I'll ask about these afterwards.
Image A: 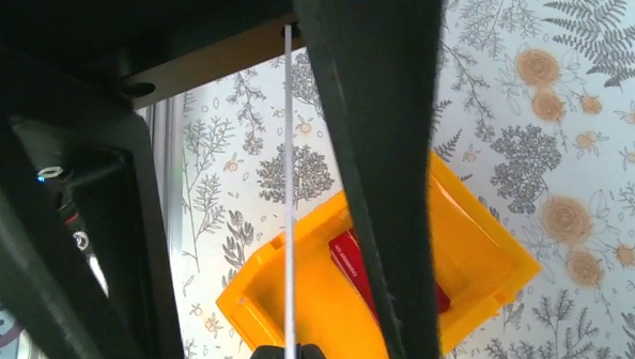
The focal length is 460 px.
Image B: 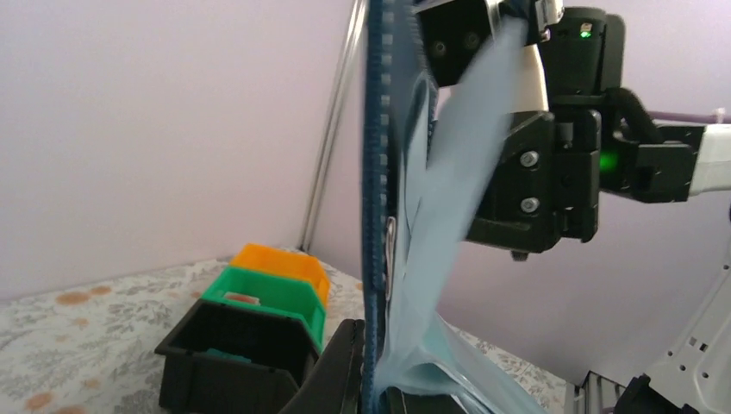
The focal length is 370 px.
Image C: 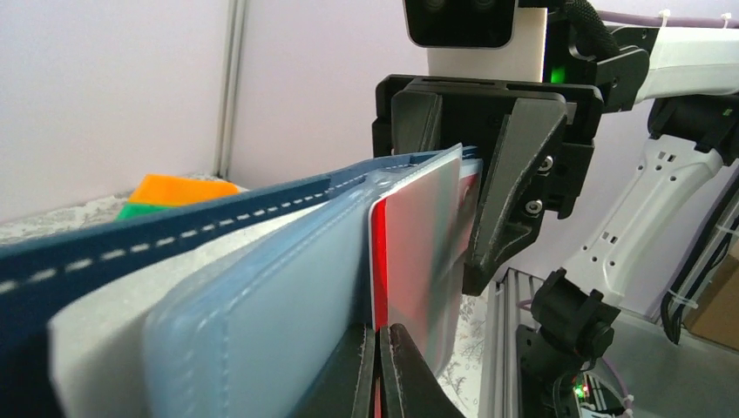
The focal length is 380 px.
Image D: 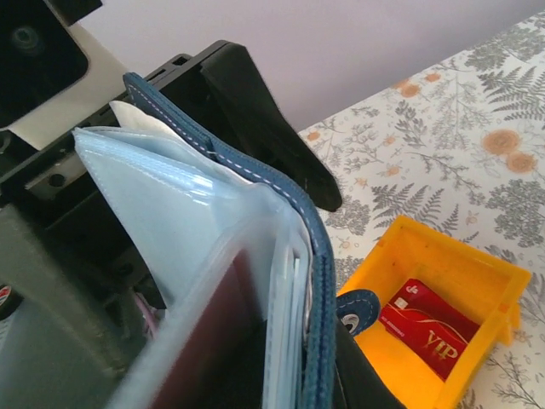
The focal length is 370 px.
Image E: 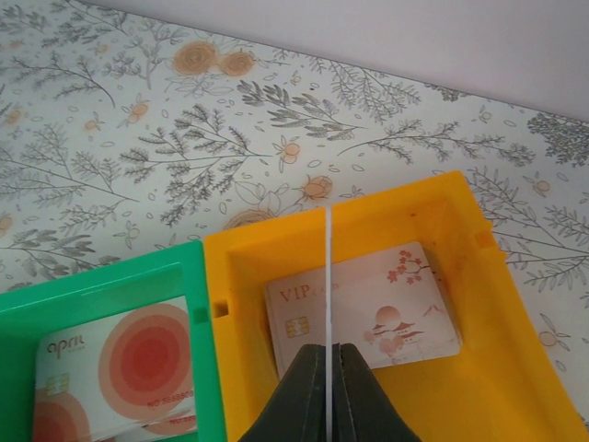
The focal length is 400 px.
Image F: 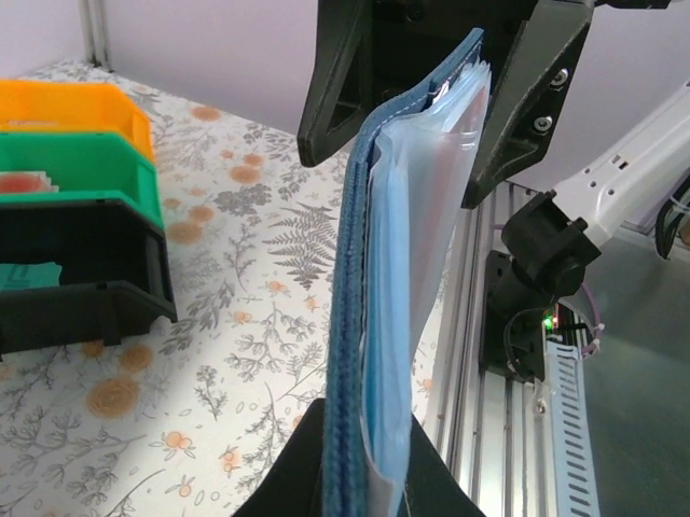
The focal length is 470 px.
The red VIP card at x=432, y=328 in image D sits 32 cm from the camera.
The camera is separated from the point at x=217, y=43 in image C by 81 cm.
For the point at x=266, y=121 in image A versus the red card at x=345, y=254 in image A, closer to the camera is the red card at x=345, y=254 in image A.
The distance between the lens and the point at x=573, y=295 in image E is 21 cm.
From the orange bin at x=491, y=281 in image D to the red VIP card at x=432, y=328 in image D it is 7 cm.
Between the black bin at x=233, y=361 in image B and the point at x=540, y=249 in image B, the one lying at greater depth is the black bin at x=233, y=361 in image B.
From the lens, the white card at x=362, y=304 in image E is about 20 cm away.
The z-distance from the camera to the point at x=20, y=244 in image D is 12 cm.
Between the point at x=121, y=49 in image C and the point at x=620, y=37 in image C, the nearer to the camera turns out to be the point at x=620, y=37 in image C.
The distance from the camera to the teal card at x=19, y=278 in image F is 43 cm.
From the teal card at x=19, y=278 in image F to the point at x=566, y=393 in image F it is 56 cm.
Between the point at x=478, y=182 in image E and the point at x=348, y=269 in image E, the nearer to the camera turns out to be the point at x=348, y=269 in image E.
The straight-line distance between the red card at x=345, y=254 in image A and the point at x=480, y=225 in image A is 10 cm.
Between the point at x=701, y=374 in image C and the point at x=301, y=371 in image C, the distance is 80 cm.
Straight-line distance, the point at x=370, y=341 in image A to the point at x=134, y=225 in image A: 28 cm.
